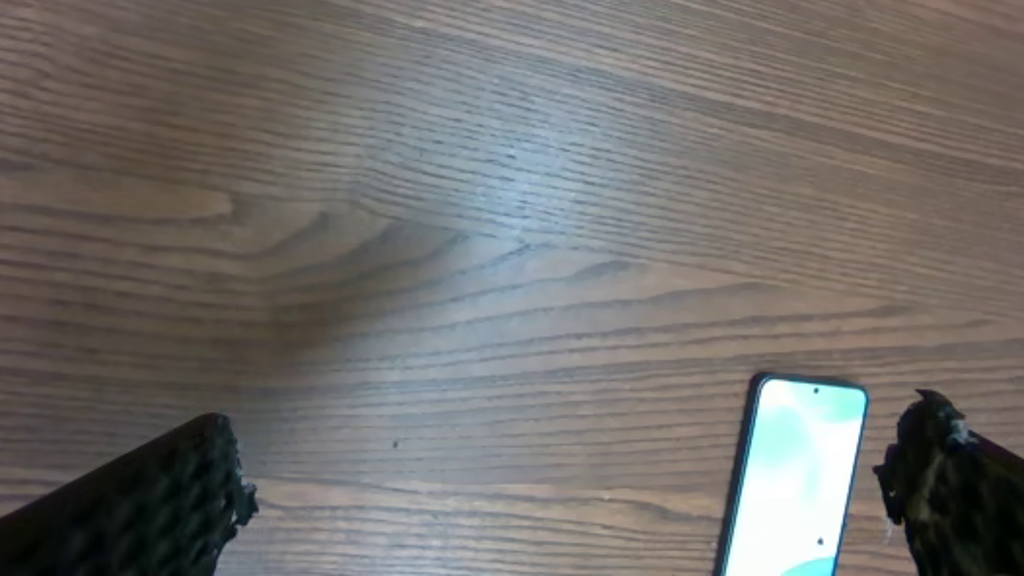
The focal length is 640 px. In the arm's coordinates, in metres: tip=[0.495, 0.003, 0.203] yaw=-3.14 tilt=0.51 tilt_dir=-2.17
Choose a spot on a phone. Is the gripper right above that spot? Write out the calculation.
Phone: pixel (804, 419)
Spot straight below the gripper: (410, 281)
Gap right in the picture ≈ 0.217 m
Gap up in the picture ≈ -0.082 m
Picture right, in the arm's axes = (cos(yaw), sin(yaw)) = (cos(-3.14), sin(-3.14)) = (-1.000, -0.002)
Picture up, in the arm's axes = (-sin(yaw), cos(yaw)) = (0.002, -1.000)
Move = gap right × picture right + gap up × picture up = 0.217 × (-1.000, -0.002) + (-0.082) × (0.002, -1.000) = (-0.217, 0.082) m
Target = tip + move = (0.495, 0.003) + (-0.217, 0.082) = (0.278, 0.085) m
Length of the move = √((-0.217)² + 0.082²) = 0.232 m
Lined up (within 0.02 m)? 0.232 ≥ 0.02, so no
